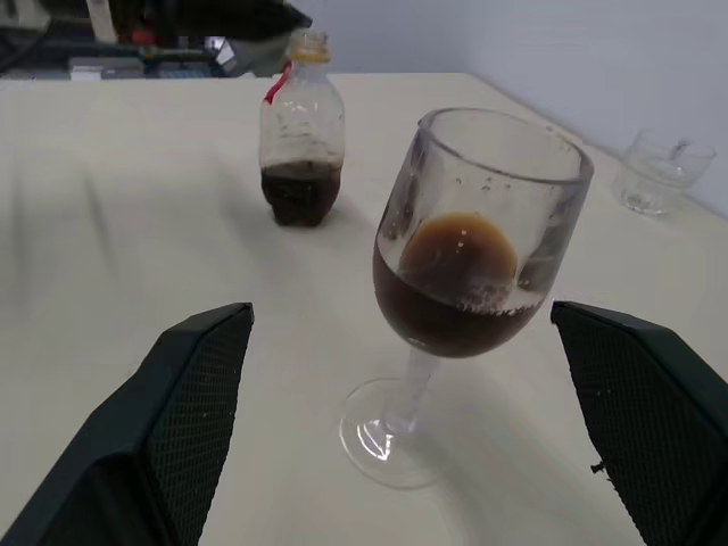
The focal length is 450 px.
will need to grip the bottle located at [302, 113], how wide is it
0.068 m
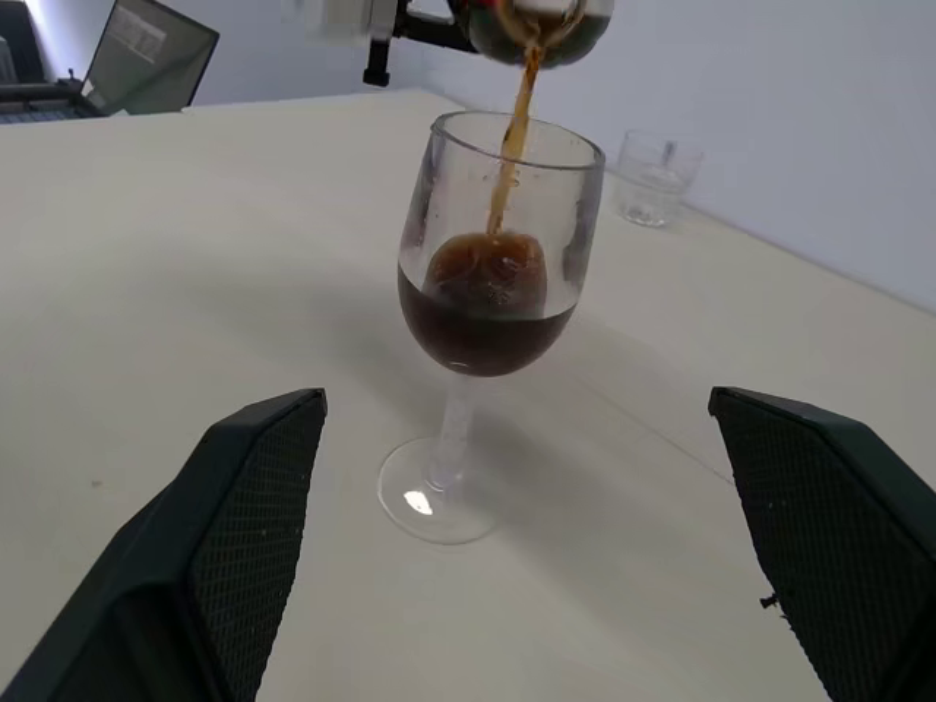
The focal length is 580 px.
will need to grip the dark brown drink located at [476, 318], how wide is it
0.055 m
